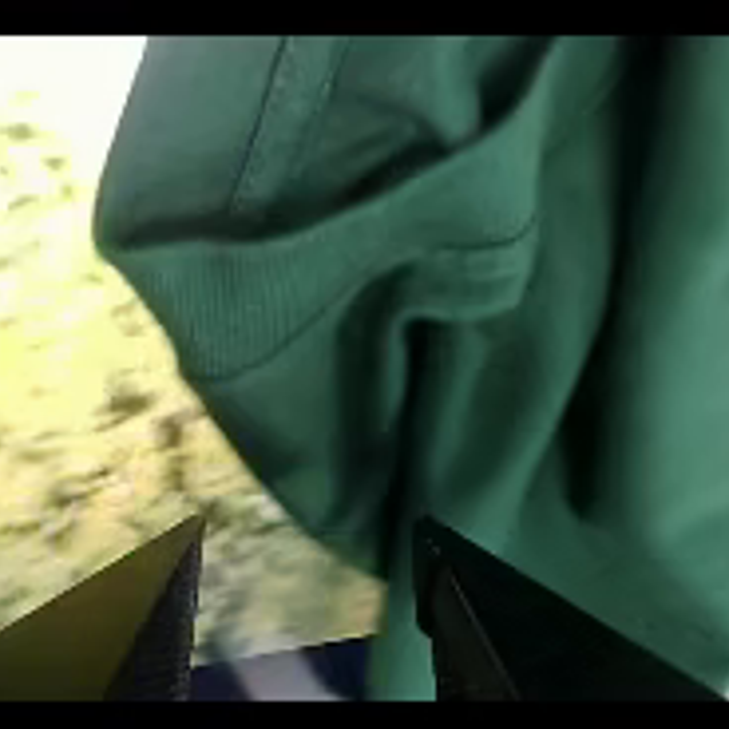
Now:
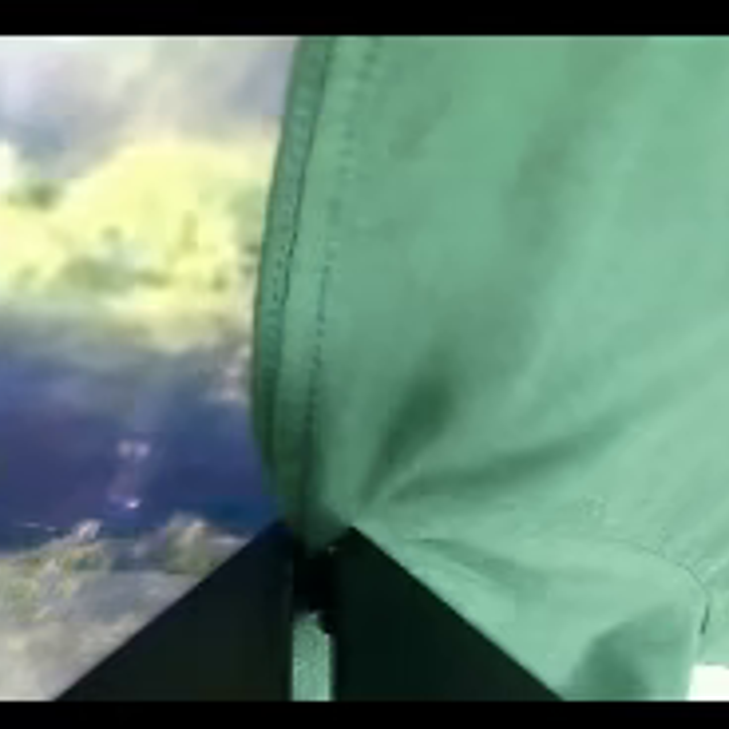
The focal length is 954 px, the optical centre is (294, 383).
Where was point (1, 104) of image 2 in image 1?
out of view
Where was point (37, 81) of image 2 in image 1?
out of view
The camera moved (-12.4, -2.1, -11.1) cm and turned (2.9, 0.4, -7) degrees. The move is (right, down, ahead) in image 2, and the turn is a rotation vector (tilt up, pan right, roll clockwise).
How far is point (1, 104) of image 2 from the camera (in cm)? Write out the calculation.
In image 1: out of view, so can't triangulate
Depth ~ 11.6 cm
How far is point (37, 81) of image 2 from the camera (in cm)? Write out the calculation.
In image 1: out of view, so can't triangulate
Depth ~ 11.6 cm
